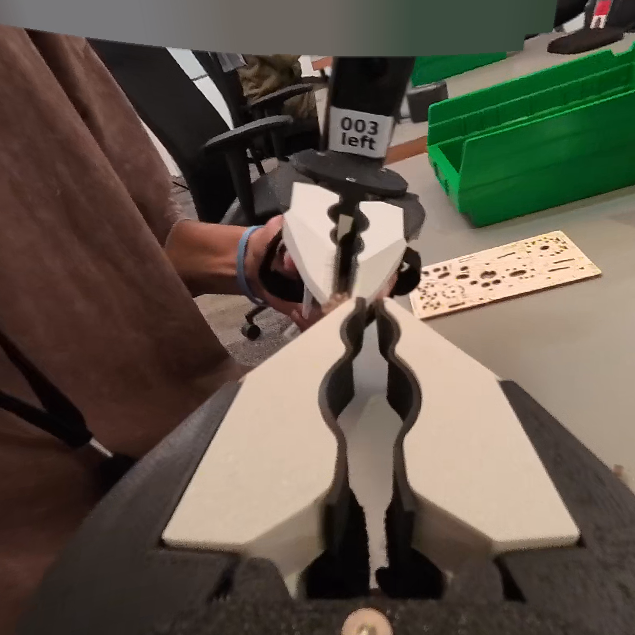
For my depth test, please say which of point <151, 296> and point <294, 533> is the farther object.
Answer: point <151, 296>
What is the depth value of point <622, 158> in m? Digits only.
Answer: 0.423
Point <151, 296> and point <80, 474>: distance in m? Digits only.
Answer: 0.135
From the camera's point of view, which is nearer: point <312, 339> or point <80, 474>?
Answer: point <312, 339>
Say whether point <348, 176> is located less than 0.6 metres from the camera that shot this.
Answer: Yes.
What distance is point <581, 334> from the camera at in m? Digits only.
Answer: 0.297
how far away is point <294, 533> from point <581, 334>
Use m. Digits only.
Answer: 0.310
